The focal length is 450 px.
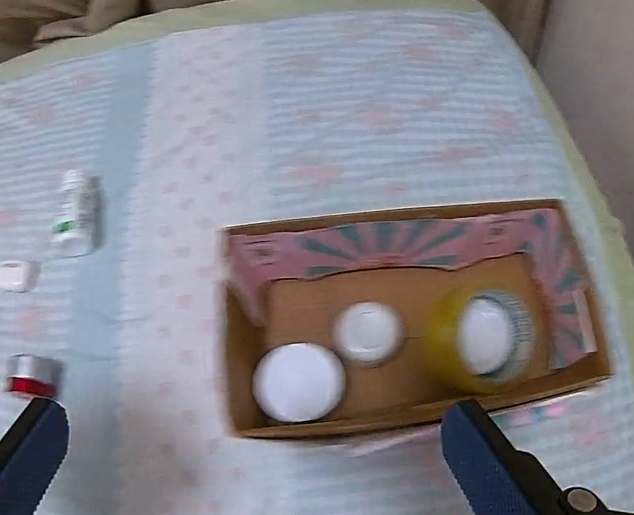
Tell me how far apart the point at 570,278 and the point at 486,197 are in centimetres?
15.1

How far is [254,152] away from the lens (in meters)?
0.511

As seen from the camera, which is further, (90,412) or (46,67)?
(46,67)

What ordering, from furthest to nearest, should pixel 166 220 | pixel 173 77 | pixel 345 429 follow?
pixel 173 77 > pixel 166 220 > pixel 345 429

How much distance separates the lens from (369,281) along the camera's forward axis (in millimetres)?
430

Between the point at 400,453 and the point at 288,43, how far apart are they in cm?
54.7

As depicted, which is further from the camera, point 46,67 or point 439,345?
point 46,67

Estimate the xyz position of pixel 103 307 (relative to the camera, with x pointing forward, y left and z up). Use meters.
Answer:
(0.433, 0.227, -0.053)

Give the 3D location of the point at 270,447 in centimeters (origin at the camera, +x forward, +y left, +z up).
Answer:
(36.9, 3.8, -16.9)

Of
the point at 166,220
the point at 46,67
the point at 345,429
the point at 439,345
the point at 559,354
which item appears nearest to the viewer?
the point at 345,429

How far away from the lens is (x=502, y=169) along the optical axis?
18.93 inches

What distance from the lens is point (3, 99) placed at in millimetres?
602

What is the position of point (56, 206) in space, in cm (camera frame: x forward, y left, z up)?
(49.5, 32.8, 6.9)

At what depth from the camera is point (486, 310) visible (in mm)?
359

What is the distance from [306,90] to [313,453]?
0.432 metres

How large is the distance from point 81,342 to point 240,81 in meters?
0.392

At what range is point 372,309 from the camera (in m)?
0.375

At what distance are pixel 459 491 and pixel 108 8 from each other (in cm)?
87.4

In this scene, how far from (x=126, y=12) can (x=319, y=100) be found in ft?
1.491

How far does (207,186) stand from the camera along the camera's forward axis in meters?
0.493

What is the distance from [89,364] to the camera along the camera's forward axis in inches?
15.89

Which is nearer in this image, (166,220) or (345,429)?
(345,429)

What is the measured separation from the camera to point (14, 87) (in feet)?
2.009
